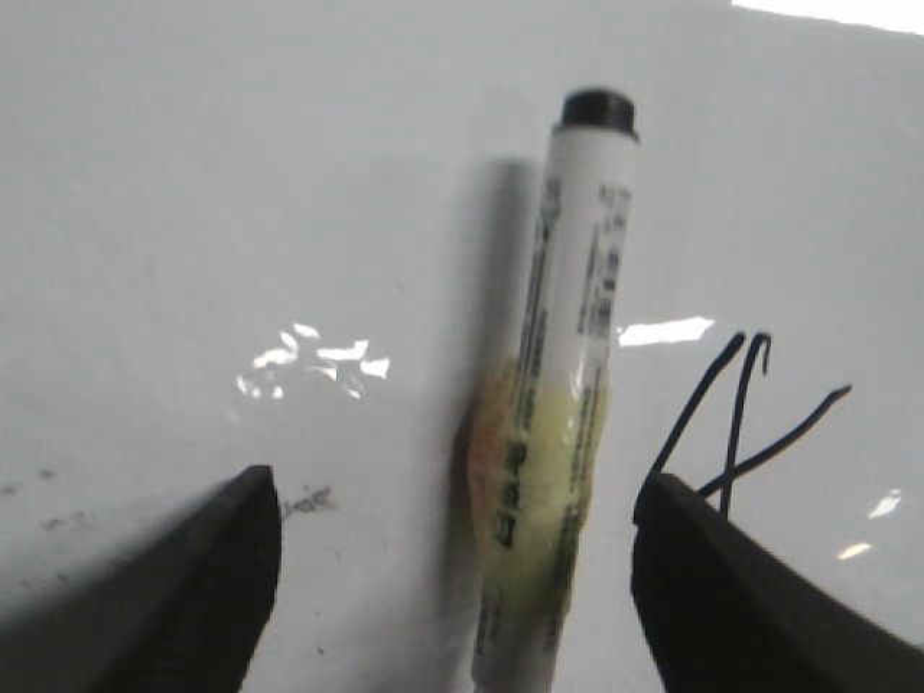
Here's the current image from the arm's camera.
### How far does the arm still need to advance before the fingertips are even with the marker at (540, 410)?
0.4 in.

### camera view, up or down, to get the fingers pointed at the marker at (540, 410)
Up.

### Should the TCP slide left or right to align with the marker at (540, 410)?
Right.

